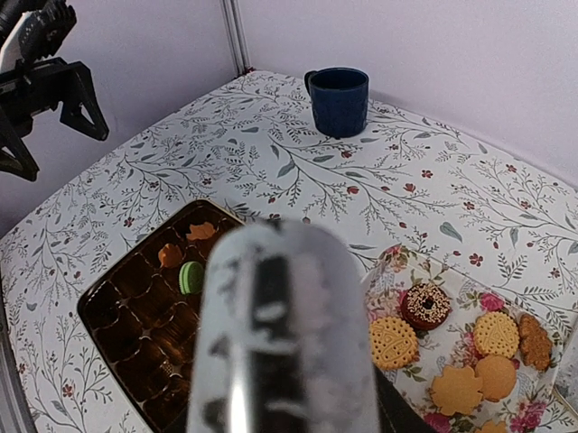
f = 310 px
| the floral tray at pixel (402, 268) vs the blue mug at pixel (338, 90) nearest fingers | The floral tray |
